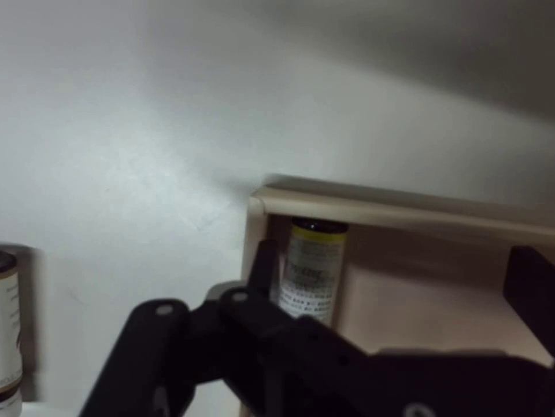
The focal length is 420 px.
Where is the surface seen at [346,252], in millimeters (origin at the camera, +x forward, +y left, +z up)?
(193, -32, -20)

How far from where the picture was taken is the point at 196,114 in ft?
0.610

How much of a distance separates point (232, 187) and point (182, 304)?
0.085 metres

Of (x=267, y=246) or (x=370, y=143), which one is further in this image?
(x=370, y=143)

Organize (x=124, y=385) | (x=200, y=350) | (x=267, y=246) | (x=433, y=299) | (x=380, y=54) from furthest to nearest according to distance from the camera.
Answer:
(x=433, y=299) > (x=380, y=54) > (x=267, y=246) > (x=200, y=350) > (x=124, y=385)

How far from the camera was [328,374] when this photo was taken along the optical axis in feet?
0.264

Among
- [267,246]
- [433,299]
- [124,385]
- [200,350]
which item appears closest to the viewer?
[124,385]

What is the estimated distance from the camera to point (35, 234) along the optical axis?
20.4cm

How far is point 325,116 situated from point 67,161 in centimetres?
11.5

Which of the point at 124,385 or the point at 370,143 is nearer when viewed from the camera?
the point at 124,385

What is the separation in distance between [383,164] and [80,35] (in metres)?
0.137

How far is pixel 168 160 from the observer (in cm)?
19.1

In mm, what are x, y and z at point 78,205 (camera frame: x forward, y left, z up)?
(199, 89, 1)

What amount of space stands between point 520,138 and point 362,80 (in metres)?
0.073

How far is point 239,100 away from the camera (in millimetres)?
183

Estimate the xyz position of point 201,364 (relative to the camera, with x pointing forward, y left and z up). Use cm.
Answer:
(11.5, 2.0, -4.1)

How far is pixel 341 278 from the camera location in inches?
7.71

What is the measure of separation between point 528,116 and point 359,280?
0.336 ft

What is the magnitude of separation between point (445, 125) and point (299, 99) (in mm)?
64

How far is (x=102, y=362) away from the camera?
0.708ft

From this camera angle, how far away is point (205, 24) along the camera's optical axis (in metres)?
0.178

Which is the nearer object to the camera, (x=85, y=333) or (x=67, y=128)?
(x=67, y=128)

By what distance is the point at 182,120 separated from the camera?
0.187 meters
